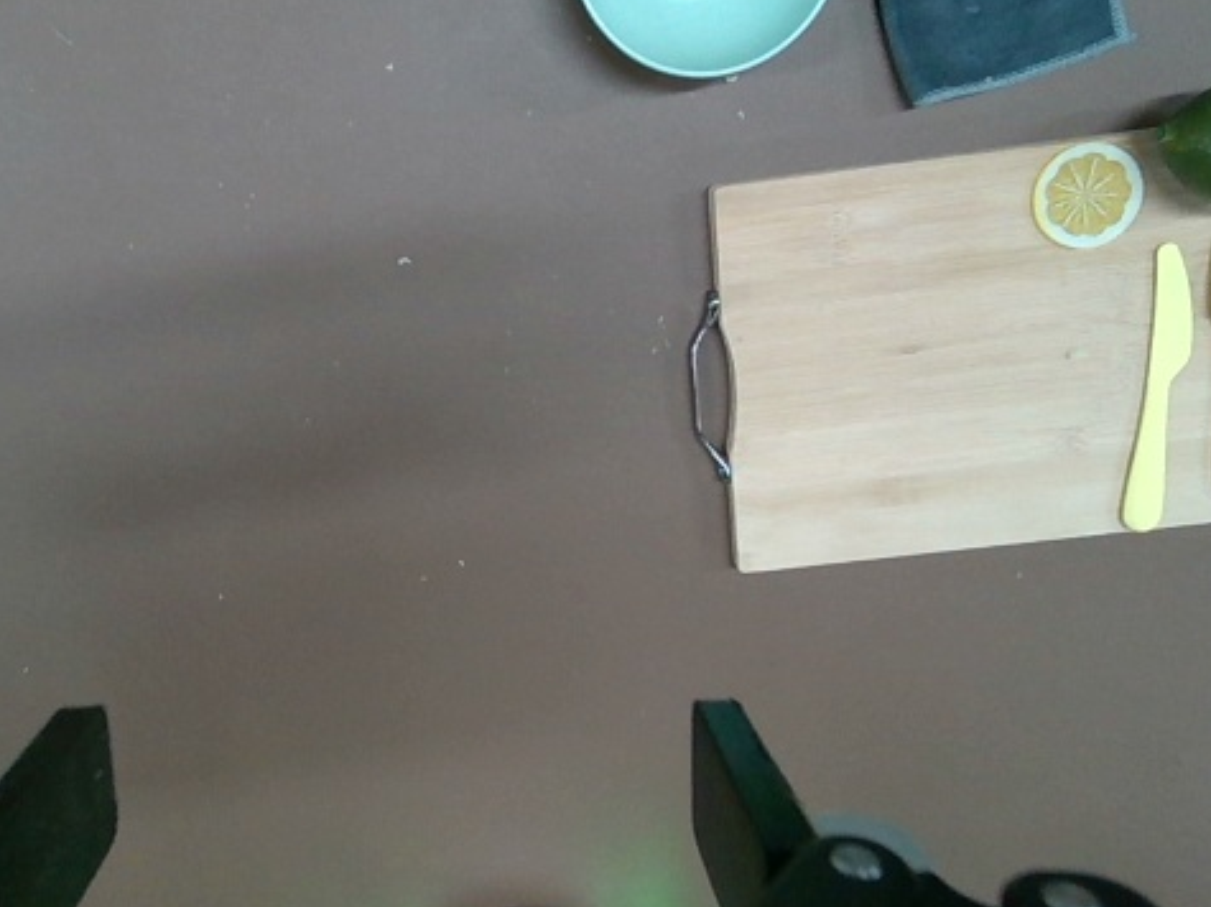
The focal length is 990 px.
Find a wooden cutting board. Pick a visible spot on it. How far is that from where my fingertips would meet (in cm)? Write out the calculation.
Where the fingertips would meet: pixel (404, 719), depth ≈ 16.4 cm
Wooden cutting board: pixel (936, 368), depth ≈ 56.5 cm
Forward = object depth - fingertip depth = 56.5 - 16.4 = 40.1 cm
Right of the fingertips ≈ 28.0 cm
Down from the fingertips ≈ -5.5 cm
Straight-line distance = √(forward² + right² + down²) = √(40.1² + 28.0² + (-5.5)²) = 49.2 cm
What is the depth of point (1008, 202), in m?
0.542
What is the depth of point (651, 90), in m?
0.541
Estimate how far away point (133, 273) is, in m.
0.574
